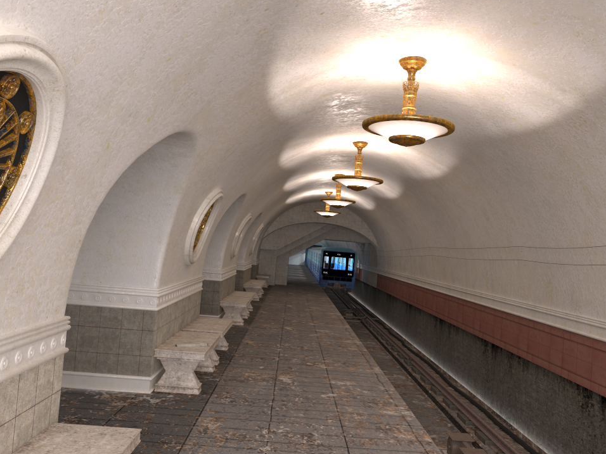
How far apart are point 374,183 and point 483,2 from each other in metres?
6.25

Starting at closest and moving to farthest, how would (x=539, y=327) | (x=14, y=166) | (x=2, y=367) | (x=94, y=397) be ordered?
1. (x=14, y=166)
2. (x=2, y=367)
3. (x=94, y=397)
4. (x=539, y=327)

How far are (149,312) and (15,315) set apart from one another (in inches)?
137

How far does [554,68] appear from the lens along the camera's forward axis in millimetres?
5374

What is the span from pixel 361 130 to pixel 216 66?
227 inches

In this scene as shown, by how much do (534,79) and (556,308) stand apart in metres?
4.06

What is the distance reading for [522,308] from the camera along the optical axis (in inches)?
378

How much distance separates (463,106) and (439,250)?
26.1 feet

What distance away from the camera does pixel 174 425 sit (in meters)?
5.56

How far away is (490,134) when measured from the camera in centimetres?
780

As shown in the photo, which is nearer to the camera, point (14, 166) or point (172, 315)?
point (14, 166)

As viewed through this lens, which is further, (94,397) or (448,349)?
(448,349)

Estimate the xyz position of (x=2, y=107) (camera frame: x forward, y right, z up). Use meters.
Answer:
(2.43, -1.29, 0.51)

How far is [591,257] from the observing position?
730 cm

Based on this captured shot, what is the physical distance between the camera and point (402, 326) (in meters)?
20.1

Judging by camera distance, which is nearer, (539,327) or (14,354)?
(14,354)

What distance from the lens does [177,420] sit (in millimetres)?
5722

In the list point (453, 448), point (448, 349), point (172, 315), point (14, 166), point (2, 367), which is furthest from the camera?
point (448, 349)

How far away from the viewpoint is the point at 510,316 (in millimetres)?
10143

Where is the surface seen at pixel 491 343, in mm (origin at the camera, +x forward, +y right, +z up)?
(11245, 3786, -2341)

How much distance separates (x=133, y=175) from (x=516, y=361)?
24.3 ft

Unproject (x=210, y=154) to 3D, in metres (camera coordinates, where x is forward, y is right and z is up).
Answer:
(6.51, -1.07, 0.84)

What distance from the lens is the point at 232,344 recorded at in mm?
10309
